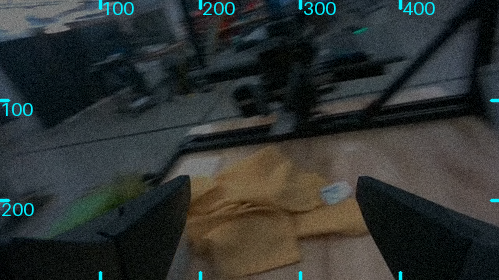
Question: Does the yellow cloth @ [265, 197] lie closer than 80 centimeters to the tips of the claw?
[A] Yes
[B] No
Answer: A

